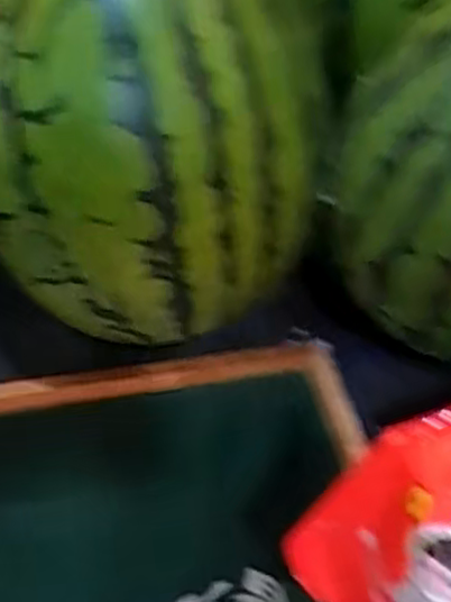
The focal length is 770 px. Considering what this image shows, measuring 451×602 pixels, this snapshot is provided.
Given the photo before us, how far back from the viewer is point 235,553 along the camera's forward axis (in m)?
0.882

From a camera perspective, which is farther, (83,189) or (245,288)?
(245,288)

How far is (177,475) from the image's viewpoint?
768 millimetres

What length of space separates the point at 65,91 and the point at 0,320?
0.297 metres

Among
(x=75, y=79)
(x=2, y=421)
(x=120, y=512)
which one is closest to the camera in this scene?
(x=75, y=79)

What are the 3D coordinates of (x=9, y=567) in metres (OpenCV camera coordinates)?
(-0.234, 0.289, 0.796)

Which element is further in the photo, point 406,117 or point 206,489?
point 206,489

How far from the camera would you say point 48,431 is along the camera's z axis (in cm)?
67.3

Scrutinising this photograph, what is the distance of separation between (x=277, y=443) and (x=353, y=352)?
0.413 feet

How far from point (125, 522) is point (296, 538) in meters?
0.328

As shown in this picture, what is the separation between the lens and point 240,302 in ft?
1.931

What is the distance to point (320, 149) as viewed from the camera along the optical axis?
1.909 ft

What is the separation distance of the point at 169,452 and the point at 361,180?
1.117 ft

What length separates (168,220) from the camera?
1.638 feet

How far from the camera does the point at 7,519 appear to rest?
750 millimetres

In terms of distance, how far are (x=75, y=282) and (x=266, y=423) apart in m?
0.262

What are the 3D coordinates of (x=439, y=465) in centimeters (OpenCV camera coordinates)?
(11.7, 9.1, 43.4)

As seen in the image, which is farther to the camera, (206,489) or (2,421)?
(206,489)

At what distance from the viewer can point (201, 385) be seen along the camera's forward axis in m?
0.681

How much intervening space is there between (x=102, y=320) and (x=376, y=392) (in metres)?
0.261

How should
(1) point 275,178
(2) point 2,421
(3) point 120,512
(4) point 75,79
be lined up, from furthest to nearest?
1. (3) point 120,512
2. (2) point 2,421
3. (1) point 275,178
4. (4) point 75,79

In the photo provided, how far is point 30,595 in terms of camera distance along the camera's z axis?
2.706ft

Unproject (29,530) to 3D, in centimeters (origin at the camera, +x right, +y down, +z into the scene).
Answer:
(-20.3, 23.8, 76.9)
